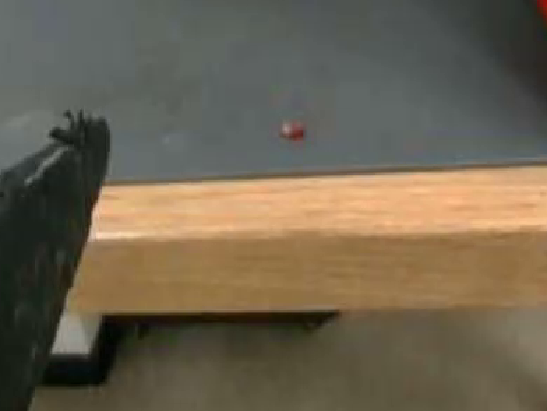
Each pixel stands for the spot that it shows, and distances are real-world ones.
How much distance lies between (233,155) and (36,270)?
0.469ft

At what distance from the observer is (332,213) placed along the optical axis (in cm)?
22.1

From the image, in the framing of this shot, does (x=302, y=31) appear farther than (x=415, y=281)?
Yes

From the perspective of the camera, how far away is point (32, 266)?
10.0 centimetres

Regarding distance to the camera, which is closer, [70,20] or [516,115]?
[516,115]

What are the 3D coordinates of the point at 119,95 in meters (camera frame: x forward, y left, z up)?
(0.275, 0.061, 0.033)

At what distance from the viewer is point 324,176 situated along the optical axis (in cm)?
23.1

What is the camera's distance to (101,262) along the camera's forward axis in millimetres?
232

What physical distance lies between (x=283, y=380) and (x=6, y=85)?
934 mm

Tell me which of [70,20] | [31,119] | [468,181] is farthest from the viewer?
[70,20]

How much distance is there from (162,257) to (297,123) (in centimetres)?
6.0

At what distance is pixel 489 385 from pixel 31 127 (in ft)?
3.29

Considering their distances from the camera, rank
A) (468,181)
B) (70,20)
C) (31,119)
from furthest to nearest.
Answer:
(70,20), (31,119), (468,181)

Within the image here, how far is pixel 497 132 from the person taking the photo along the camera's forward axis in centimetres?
23.4

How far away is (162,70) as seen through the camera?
0.936 feet

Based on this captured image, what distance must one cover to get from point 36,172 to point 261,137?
0.15 m

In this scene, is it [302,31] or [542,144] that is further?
[302,31]

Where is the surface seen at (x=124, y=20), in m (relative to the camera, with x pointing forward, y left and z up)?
(0.319, 0.068, 0.065)

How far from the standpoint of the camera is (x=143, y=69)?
0.941 ft

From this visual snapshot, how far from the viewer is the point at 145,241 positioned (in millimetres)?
228

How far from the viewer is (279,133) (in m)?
0.25

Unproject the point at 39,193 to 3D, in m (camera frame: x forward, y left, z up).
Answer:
(0.104, 0.034, 0.001)
